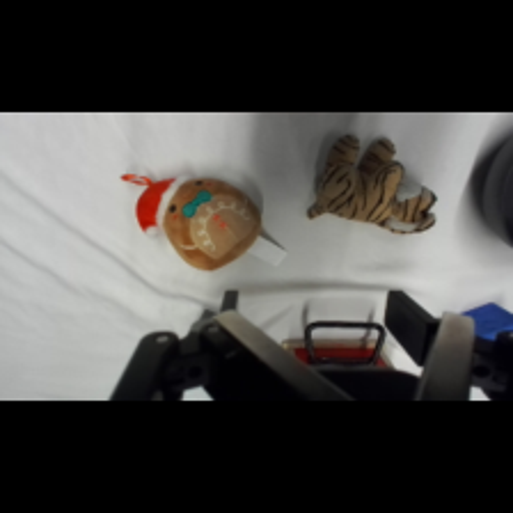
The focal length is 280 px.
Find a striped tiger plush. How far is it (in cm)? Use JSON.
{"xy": [379, 193], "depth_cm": 29.0}
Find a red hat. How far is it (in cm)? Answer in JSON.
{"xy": [150, 211], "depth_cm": 31.0}
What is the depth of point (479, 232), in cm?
36.4
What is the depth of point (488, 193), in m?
0.321
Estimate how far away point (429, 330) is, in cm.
11.2
